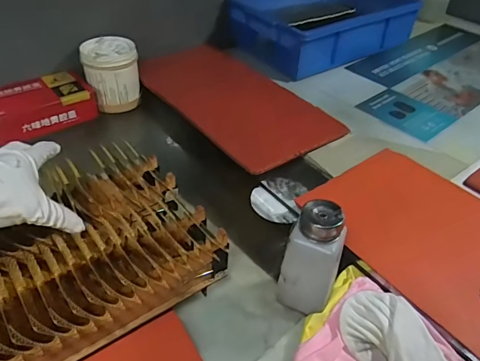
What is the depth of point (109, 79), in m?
0.677
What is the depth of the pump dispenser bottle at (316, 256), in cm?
40.3
